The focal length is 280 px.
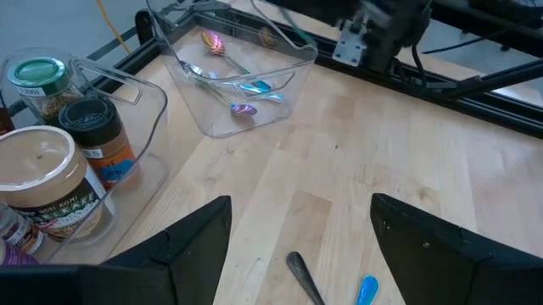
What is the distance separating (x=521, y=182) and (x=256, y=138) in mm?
398

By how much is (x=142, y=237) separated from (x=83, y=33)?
2.122m

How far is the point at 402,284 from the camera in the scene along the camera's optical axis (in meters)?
0.085

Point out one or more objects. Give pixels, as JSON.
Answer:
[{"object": "bin", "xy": [237, 76]}, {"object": "clear organizer", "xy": [127, 110]}]

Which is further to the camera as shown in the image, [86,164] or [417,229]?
[86,164]

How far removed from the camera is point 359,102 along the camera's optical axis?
469 mm

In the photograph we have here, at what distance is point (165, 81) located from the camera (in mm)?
432

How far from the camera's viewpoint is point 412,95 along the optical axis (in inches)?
19.57

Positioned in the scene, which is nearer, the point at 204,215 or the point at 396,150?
the point at 204,215

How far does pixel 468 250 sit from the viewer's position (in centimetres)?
6.1

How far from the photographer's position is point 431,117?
1.541 feet

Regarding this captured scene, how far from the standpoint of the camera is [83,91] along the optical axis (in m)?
0.284

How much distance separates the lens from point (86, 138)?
233 mm

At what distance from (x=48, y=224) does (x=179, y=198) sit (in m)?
0.124

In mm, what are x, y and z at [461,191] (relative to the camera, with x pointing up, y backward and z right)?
(-51, -378, 262)

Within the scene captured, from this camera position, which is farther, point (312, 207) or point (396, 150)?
point (396, 150)

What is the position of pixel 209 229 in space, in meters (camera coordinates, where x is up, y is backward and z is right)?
(-0.022, -0.081, -0.019)

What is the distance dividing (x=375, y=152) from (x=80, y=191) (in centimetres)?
35.7
